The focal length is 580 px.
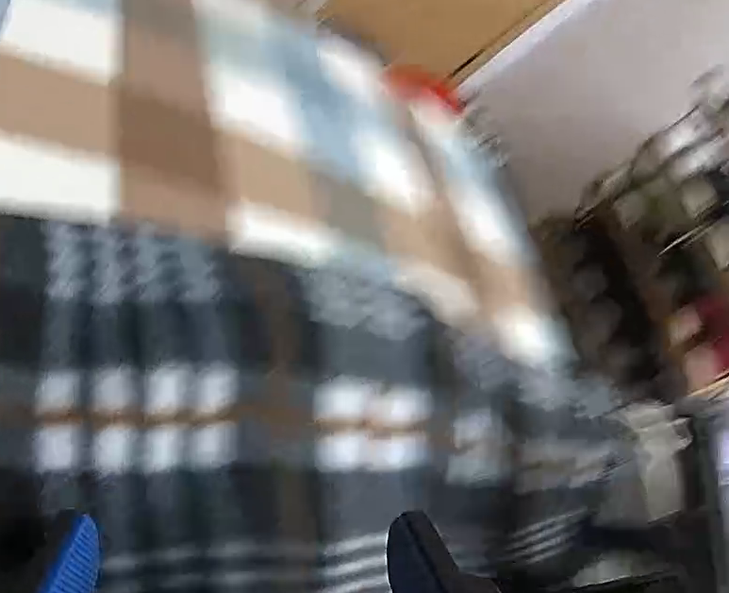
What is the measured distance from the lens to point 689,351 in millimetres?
1274

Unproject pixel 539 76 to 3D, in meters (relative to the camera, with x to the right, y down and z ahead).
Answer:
(0.679, -0.815, 1.987)

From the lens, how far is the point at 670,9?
5.399 feet

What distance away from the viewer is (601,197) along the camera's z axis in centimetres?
153.5

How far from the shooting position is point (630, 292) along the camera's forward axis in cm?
147.6

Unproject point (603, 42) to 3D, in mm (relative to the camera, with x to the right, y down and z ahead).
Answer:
(893, -918, 1823)

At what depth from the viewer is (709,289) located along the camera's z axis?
1268 millimetres

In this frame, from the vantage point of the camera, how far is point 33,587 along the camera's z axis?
72mm

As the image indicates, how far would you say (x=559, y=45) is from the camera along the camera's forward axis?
1946 mm

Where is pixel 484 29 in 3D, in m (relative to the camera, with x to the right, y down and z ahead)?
(0.512, -1.046, 2.090)

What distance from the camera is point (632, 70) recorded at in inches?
68.09

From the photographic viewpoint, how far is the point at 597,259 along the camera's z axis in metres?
1.550
